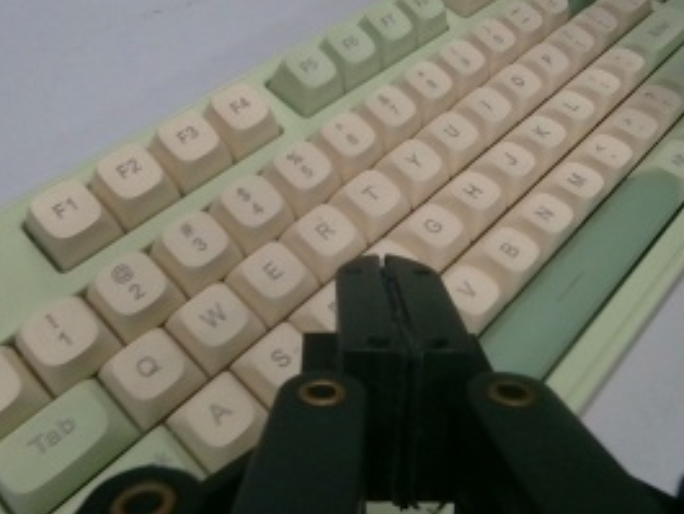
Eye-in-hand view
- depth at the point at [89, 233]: 13.8 centimeters
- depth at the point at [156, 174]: 14.8 centimeters
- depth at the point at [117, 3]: 25.1 centimeters
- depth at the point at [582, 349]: 14.6 centimeters
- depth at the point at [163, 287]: 13.3 centimeters
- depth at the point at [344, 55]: 18.4 centimeters
